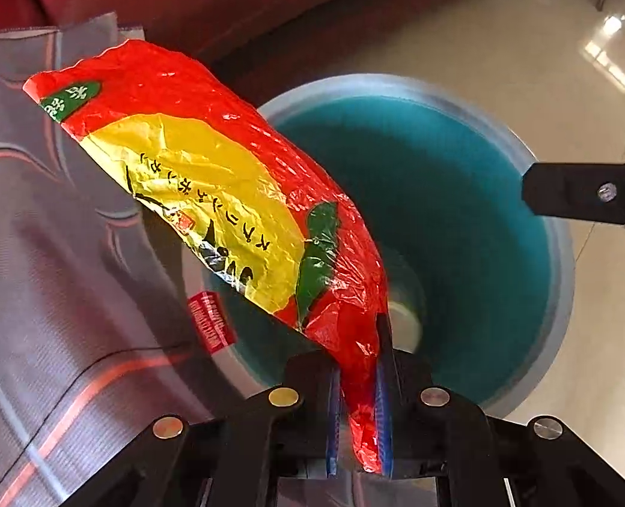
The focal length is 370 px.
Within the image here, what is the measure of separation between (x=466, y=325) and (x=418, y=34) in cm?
83.7

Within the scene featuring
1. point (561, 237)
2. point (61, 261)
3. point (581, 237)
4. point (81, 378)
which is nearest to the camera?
point (81, 378)

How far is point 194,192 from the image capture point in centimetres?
9.4

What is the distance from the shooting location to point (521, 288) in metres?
0.228

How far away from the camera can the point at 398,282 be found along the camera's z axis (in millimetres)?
425

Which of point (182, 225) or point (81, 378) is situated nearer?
point (182, 225)

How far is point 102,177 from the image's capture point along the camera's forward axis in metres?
0.301

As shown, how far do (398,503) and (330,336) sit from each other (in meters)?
0.222

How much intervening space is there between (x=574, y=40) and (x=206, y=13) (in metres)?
1.239

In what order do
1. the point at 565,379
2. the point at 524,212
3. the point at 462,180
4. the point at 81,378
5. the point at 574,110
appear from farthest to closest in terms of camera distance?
the point at 574,110 > the point at 565,379 > the point at 462,180 > the point at 524,212 > the point at 81,378

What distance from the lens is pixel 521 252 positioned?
23.2 cm

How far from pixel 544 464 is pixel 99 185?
35.6cm

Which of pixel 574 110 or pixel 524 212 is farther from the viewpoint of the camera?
pixel 574 110

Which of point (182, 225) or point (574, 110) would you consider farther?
point (574, 110)

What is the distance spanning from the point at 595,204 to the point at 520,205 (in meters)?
0.150

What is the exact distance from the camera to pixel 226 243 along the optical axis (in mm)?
95

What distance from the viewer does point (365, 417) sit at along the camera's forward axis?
0.328ft

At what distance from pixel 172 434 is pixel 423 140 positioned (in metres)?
0.253

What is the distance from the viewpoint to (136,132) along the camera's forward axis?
9.4 cm

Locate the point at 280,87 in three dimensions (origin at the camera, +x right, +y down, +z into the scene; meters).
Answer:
(-0.059, -0.281, 0.582)

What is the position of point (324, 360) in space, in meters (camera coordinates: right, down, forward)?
(0.003, 0.029, 0.096)

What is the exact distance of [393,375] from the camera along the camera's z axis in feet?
0.276

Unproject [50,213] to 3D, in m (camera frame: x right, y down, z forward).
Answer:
(-0.144, -0.019, 0.164)
